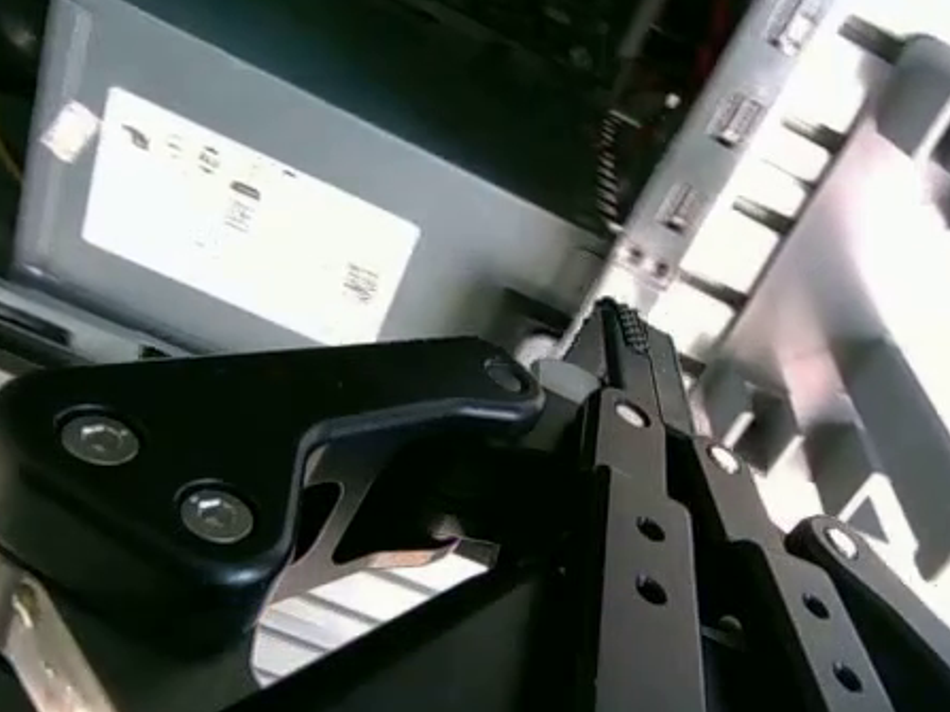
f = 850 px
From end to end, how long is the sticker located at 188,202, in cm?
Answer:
Based on the photo, the length of the sticker located at 188,202 is estimated at 7.9 centimetres.
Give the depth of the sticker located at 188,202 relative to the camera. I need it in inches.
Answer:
The distance between the lens and the sticker located at 188,202 is 8.3 inches.
